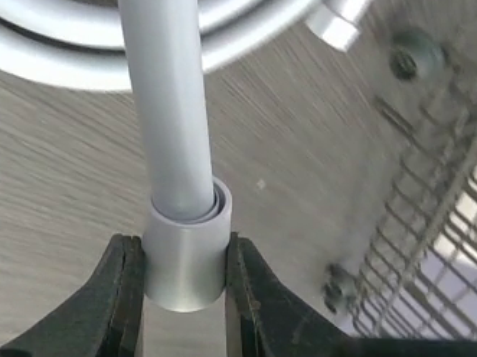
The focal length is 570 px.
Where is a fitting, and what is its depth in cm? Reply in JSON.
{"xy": [186, 251], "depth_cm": 12.7}
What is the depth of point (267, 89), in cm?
31.6
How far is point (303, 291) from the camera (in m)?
0.612
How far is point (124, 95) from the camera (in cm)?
25.3
